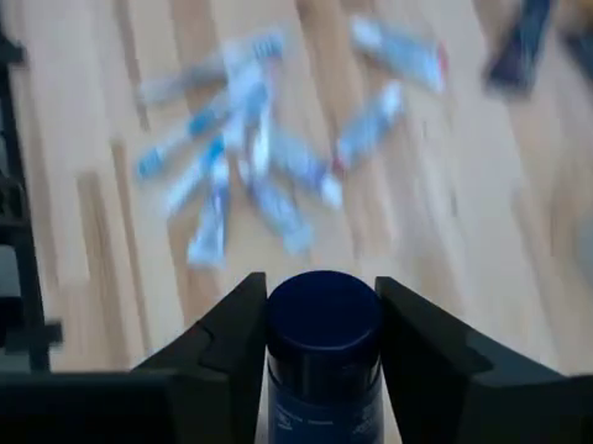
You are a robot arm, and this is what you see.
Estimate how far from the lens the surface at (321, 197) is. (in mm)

Estimated at 396mm.

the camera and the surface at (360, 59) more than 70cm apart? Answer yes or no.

no

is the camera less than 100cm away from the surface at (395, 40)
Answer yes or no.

yes

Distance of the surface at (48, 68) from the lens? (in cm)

Maybe 43.1cm.

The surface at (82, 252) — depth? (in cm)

Looks like 40.2cm.

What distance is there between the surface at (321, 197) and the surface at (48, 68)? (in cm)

My estimate is 33.3cm.

